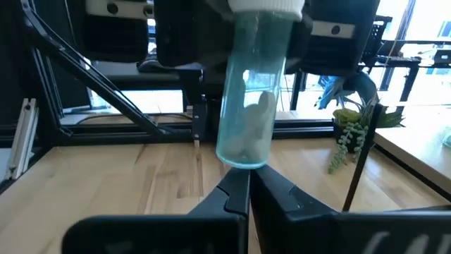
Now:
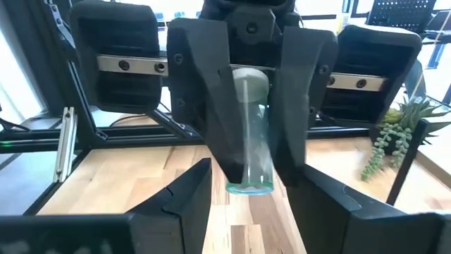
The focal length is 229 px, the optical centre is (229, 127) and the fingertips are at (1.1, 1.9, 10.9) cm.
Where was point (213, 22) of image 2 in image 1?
out of view
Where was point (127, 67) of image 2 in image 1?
[116, 10]
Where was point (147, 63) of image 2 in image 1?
[136, 6]
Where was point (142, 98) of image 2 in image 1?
[129, 49]
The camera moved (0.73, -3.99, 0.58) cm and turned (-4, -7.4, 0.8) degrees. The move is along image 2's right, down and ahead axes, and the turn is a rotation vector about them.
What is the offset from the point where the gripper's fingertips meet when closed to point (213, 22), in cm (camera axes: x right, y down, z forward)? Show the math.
Same point in image 1: out of view, so can't triangulate
Depth by eye ≈ 10.9 cm
Right of the camera = (x - centre x) * depth / focal length = (213 - 229) * 10.9 / 229 = -0.8 cm
Down from the camera = (y - centre y) * depth / focal length = (22 - 127) * 10.9 / 229 = -5.0 cm
Offset = (right, down, depth) - fingertips = (-0.8, -5.0, 10.9) - (1.1, 1.9, 10.9) = (-1.9, -6.9, 0.0) cm
Would closing now pinch that exact spot? no
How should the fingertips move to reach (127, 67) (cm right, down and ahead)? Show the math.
Same point in image 1: (116, 10)
Lens distortion: small
Corrected for the turn = (116, 10) rotated by (4, 7.4, -0.8) degrees = (146, -2)
Disparity in y = -2 - 67 = -69 px
Pixels from centre = -2 - 127 = -129 px
Depth = (focal length * move down - pixels from centre * move ahead) / disparity = (229 * (-3.99) - (-129) * 0.58) / (-69) = (-913.71 - (-74.82)) / (-69) = -838.89 / (-69) = 12.2 cm
Right of the camera = (x - centre x) * depth / focal length = (127 - 229) * 12.2 / 229 = -5.4 cm
Down from the camera = (y - centre y) * depth / focal length = (67 - 127) * 12.2 / 229 = -3.2 cm
Offset = (right, down, depth) - fingertips = (-5.4, -3.2, 12.2) - (1.1, 1.9, 10.9) = (-6.5, -5.1, 1.3) cm
Would closing now pinch that exact spot? no
